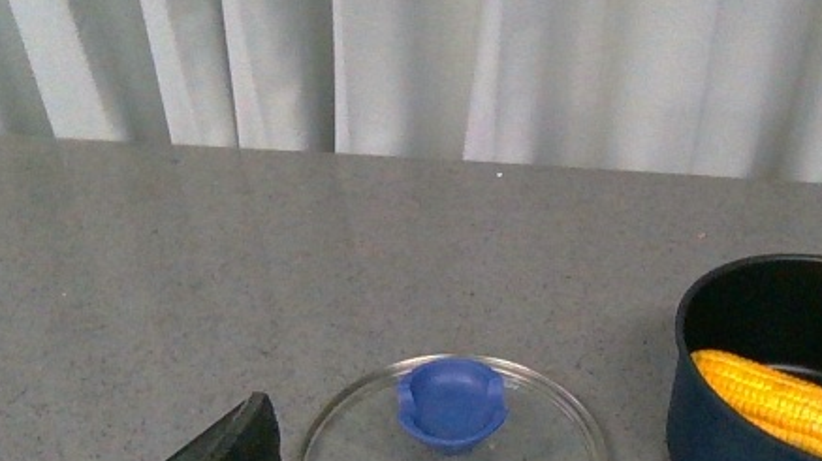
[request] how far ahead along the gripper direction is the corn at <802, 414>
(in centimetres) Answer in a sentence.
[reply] Measured along the approach axis, the fingertips are short of the corn at <802, 414> by 20.8 cm.
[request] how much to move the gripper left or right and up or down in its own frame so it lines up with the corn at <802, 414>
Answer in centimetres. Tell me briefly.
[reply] Move 14.1 cm right and 18.0 cm down.
